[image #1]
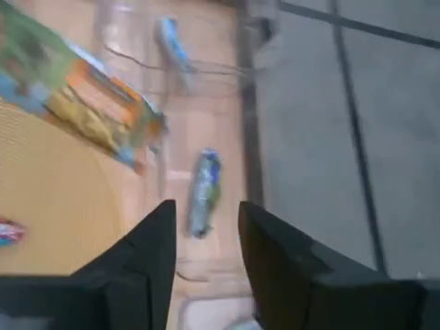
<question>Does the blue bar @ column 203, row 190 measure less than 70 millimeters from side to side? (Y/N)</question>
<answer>Y</answer>
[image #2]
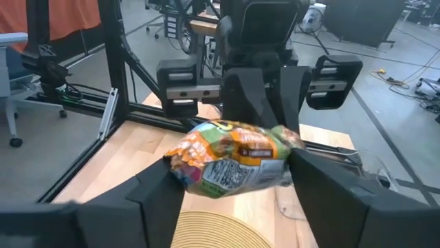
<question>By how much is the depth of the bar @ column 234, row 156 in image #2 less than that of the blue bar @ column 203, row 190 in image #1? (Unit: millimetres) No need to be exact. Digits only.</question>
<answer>304</answer>
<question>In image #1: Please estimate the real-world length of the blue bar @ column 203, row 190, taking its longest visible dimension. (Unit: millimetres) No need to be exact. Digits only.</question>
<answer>126</answer>
